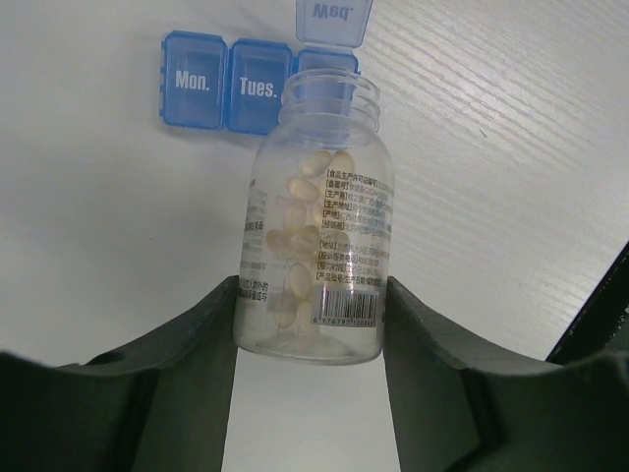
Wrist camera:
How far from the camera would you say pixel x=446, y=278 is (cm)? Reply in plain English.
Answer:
The camera is 20.9 centimetres from pixel x=446, y=278.
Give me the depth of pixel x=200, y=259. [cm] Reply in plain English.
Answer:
I'd say 20.5 centimetres.
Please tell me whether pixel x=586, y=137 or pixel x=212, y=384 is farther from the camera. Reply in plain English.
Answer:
Pixel x=586, y=137 is farther.
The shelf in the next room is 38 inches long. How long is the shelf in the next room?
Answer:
The shelf in the next room is 38 inches long.
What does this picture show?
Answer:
A gripper is holding an open clear bottle of pills next to a blue weekly pill organizer on a pale surface.
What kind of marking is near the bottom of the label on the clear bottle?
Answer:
There is a barcode made of vertical lines near the bottom of the label.
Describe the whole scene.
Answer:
A clear, open bottle with pale oval pills inside is held between two dark gripper fingers above a light surface. Behind it is a row of blue see-through compartments marked with days of the week, one of which has its lid open. A dark object is partly visible at the right edge.
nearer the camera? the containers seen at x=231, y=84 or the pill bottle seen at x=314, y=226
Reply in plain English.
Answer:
The pill bottle, it seems.
